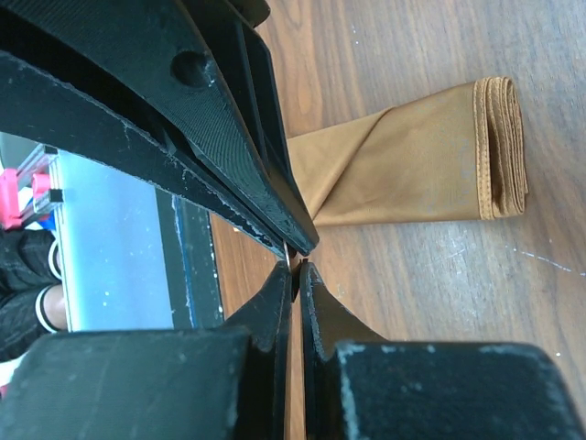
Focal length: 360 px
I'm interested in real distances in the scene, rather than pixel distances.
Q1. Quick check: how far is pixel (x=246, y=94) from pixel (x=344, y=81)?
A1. 22.0 cm

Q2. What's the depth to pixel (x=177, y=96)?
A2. 8.0 cm

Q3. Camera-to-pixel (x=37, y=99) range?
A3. 7.2 cm

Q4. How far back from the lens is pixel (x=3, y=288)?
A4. 92.3 cm

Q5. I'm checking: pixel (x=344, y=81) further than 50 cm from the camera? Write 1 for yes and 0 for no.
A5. 0

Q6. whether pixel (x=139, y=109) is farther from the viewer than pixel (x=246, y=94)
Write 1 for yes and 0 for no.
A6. 0

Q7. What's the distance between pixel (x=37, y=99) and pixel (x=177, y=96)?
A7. 2.7 cm

